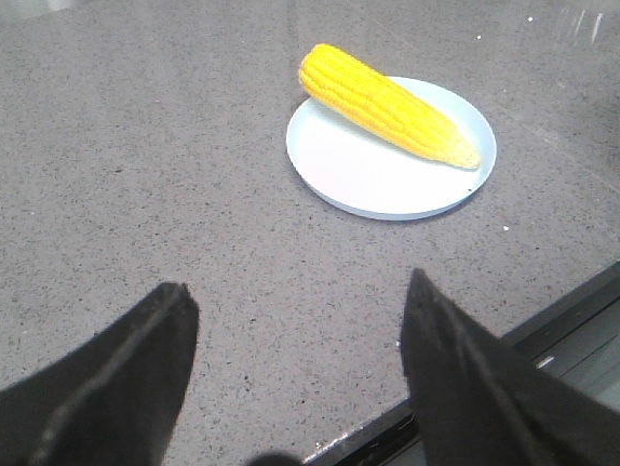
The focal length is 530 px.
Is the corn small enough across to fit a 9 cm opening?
yes
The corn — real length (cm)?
approx. 18.0 cm
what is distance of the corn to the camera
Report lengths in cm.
approx. 46.8 cm
